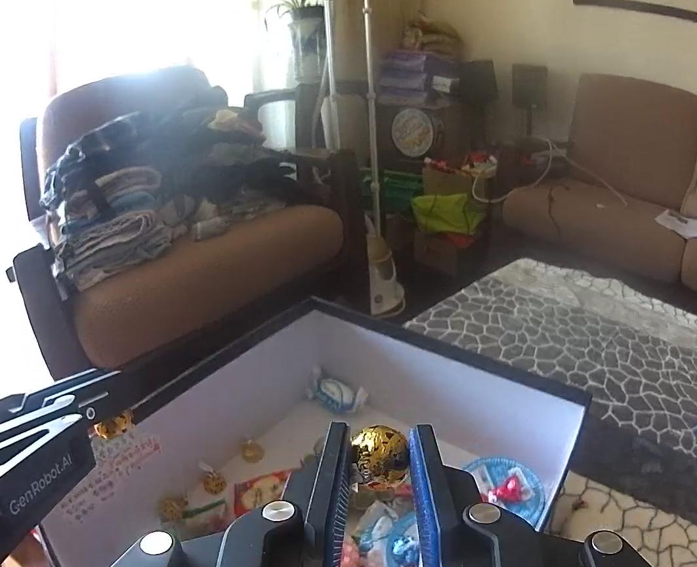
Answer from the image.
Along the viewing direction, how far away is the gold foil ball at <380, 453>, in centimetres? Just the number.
11.2
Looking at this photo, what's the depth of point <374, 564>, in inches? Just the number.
9.0
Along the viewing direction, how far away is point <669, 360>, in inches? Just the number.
17.1
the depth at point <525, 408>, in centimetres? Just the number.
29.0
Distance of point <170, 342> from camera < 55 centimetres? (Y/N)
N
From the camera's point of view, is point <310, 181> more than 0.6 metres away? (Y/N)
Y
